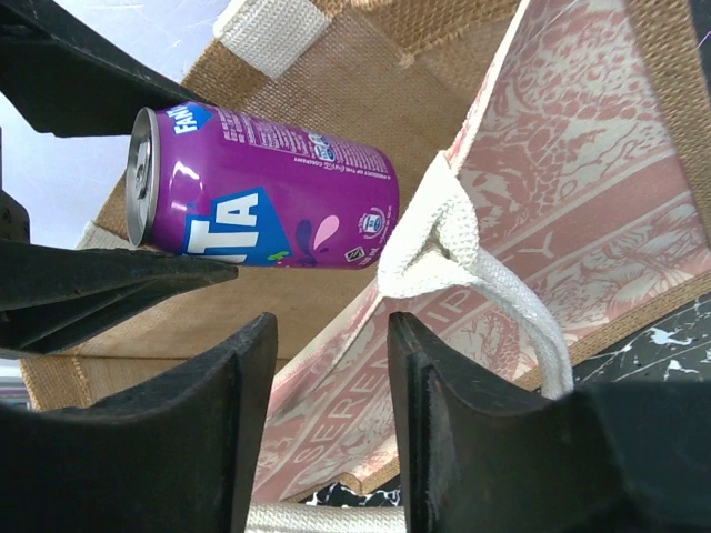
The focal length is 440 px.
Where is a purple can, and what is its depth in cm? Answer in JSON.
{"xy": [233, 188], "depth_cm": 15.7}
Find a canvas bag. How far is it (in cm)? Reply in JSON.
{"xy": [403, 61], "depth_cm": 21.3}
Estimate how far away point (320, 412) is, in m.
0.257
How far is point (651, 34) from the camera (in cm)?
12.3
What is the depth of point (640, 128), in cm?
15.4
